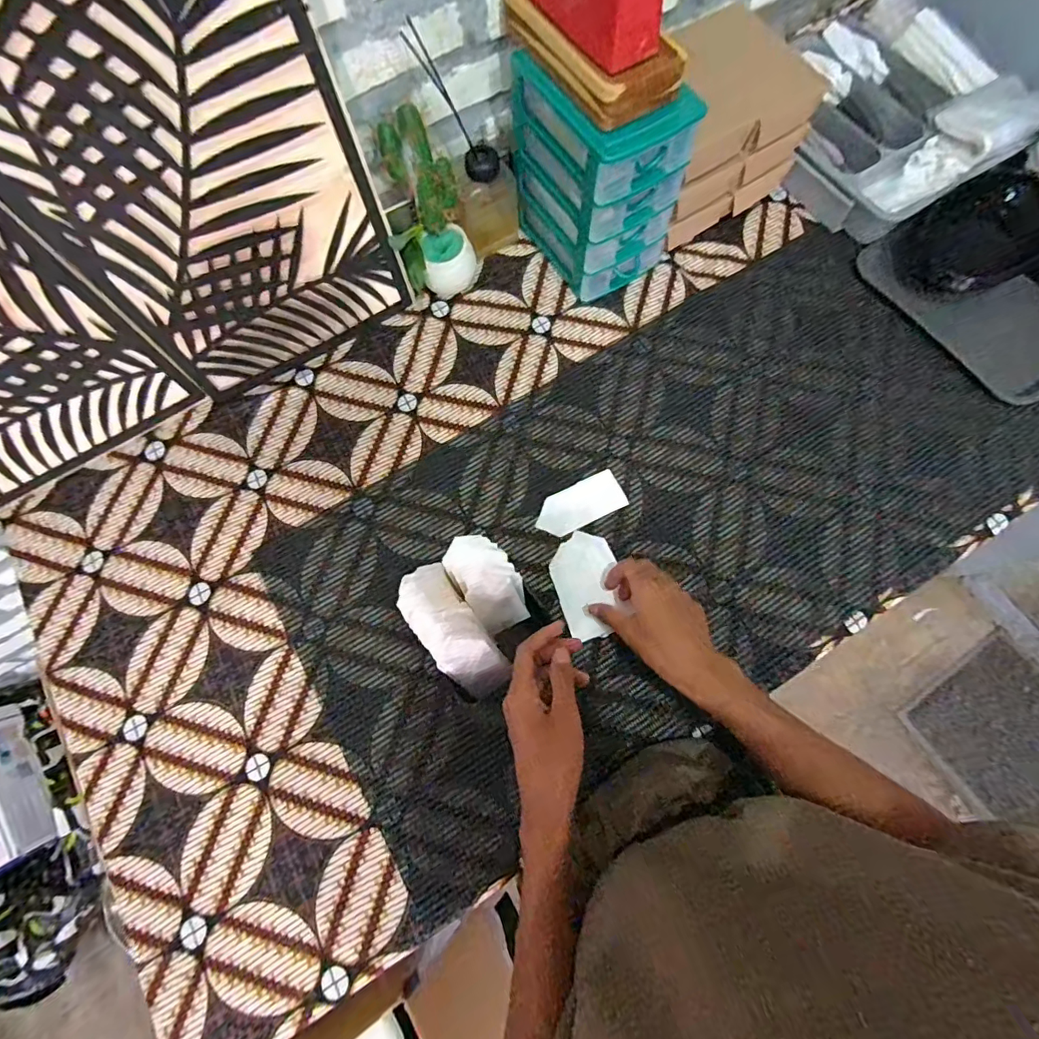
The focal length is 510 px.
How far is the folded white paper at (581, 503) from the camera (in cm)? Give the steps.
Endpoints: (535, 527), (620, 485)
Actual size ≈ 11.5 cm
Apparent size = √((620 - 535)² + (527 - 485)²) = 95 px
Depth = focal length × actual size / apparent size = 510 × 11.5 / 95 = 61.7 cm
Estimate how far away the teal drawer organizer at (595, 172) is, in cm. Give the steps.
Endpoints: (516, 50), (592, 301)
Actual size ≈ 32.8 cm
Apparent size = √((592 - 516)² + (301 - 50)²) = 262 px
Depth = focal length × actual size / apparent size = 510 × 32.8 / 262 = 63.8 cm
